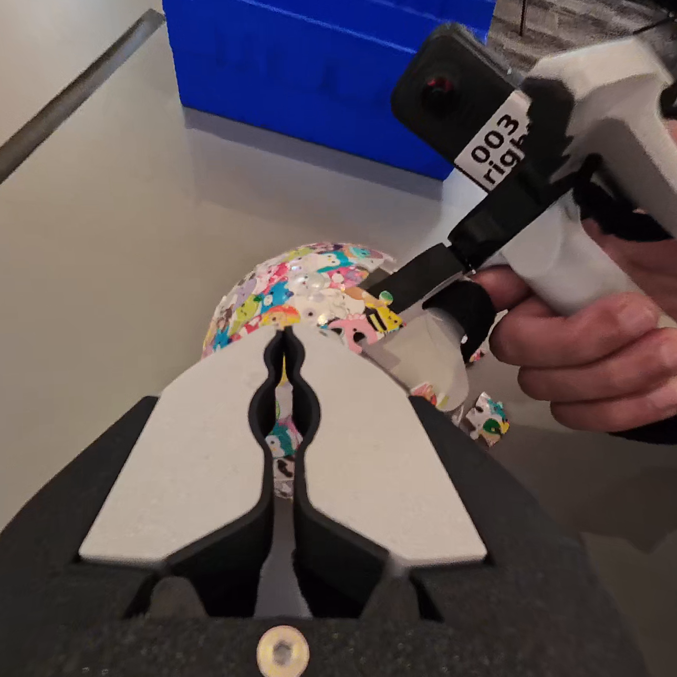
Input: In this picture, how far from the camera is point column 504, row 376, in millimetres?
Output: approximately 334 millimetres
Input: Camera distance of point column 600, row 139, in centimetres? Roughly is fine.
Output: approximately 12 centimetres
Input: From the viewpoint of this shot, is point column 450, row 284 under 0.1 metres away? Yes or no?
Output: no
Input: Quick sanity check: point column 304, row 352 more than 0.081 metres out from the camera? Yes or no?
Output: yes
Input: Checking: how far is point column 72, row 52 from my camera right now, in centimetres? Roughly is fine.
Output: approximately 40 centimetres
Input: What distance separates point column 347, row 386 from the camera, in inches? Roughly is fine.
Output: approximately 4 inches
